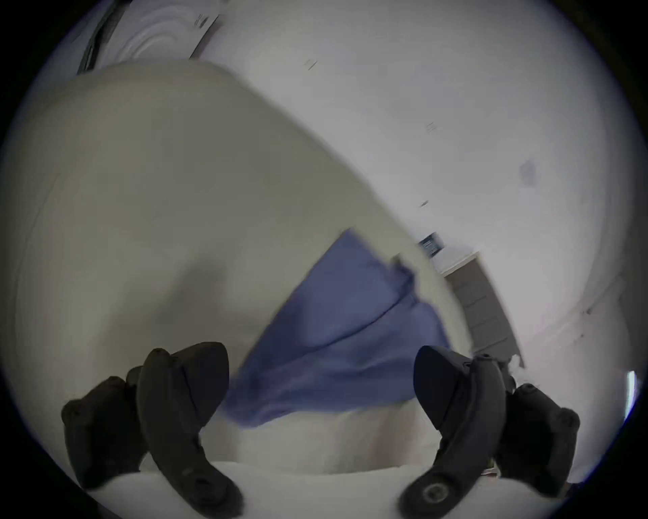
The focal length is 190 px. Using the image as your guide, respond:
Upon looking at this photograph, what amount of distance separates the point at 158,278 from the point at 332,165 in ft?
2.284

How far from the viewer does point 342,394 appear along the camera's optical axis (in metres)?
0.196

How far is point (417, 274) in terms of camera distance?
0.704 meters

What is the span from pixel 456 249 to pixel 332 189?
3.692 ft

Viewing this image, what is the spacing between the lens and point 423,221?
106.8cm

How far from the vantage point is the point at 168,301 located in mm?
129

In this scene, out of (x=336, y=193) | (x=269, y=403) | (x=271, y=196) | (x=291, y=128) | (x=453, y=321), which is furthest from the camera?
(x=453, y=321)

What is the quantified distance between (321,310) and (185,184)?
9.64 inches

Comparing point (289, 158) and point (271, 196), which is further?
point (289, 158)

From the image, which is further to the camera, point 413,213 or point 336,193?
point 413,213

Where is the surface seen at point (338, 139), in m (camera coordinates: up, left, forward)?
(0.591, -0.069, 0.814)

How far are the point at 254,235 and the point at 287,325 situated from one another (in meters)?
0.121

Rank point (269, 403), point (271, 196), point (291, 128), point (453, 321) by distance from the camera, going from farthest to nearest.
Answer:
point (453, 321) > point (291, 128) > point (271, 196) > point (269, 403)

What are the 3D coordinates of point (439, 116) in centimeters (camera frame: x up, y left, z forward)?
(71.5, -57.1, 65.9)

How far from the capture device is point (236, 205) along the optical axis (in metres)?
0.237

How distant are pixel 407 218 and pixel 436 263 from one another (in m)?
0.455

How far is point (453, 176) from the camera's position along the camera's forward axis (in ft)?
2.810

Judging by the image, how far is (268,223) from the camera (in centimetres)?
26.5

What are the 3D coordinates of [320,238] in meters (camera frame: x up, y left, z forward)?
(0.040, 0.007, 0.339)

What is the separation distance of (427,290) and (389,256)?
279 millimetres

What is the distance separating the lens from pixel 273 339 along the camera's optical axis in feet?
0.604

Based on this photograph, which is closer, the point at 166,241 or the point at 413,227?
the point at 166,241

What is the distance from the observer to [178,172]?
18.6cm
